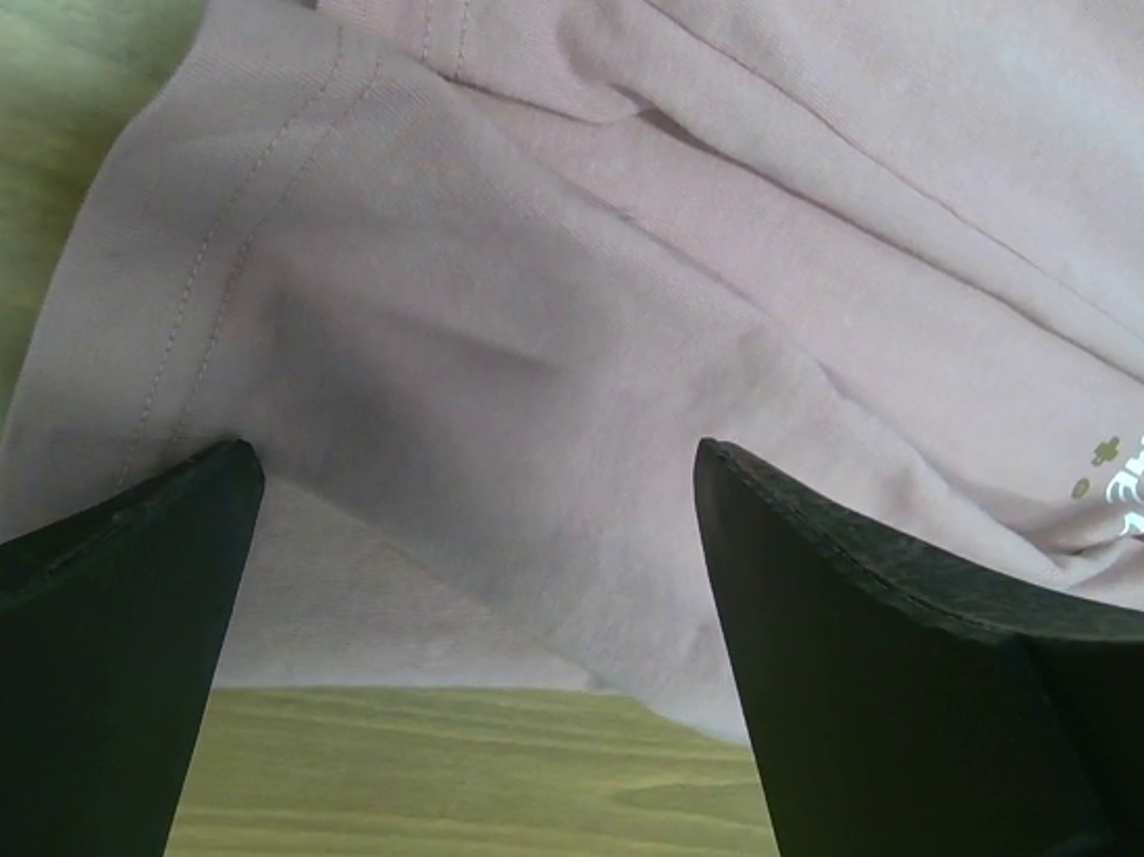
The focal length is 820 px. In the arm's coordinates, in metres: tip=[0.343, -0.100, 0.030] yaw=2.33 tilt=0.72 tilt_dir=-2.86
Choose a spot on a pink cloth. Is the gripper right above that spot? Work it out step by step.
Pink cloth: at (635, 159)
Spot straight below the gripper: (448, 433)
Error right in the image ~ 0.042 m
Error up in the image ~ 0.053 m
Image right, in the arm's axes = (cos(yaw), sin(yaw)) = (cos(2.33), sin(2.33)) = (-0.688, 0.725)
Image up, in the arm's axes = (-sin(yaw), cos(yaw)) = (-0.725, -0.688)
Move = error right * image right + error up * image up = 0.042 * (-0.688, 0.725) + 0.053 * (-0.725, -0.688) = (-0.067, -0.006) m
Target = tip + move = (0.343, -0.100) + (-0.067, -0.006) = (0.276, -0.106) m
Length of the move = sqrt((-0.067)**2 + (-0.006)**2) = 0.067 m
Lined up (within 0.02 m)? 0.067 >= 0.02, so no
